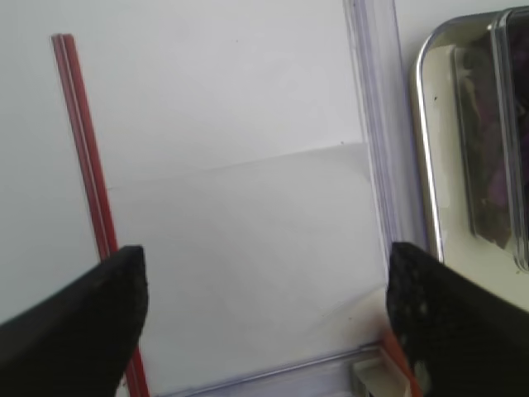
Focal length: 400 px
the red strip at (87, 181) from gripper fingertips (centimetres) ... 14.8
